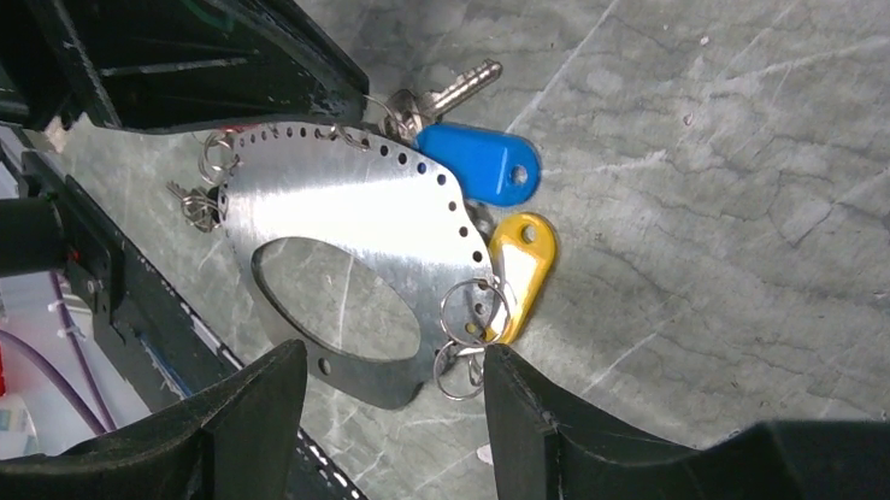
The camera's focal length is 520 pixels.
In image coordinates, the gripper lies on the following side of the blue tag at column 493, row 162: left.
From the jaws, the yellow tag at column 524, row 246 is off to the right as seen in the photo.
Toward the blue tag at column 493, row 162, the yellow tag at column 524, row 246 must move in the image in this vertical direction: up.
